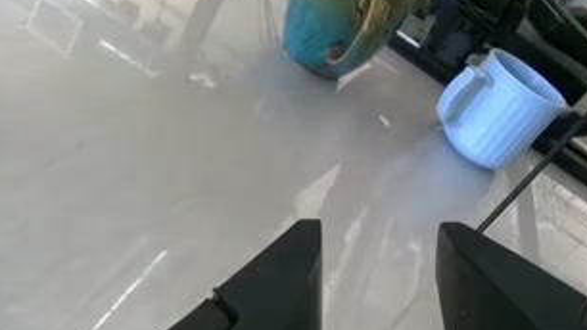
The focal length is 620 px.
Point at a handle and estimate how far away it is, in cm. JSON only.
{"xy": [470, 81], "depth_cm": 56.9}
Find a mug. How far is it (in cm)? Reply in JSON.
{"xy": [352, 0], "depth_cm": 50.4}
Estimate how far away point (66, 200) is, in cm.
29.4
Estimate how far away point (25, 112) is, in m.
0.324
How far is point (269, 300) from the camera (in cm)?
7.4
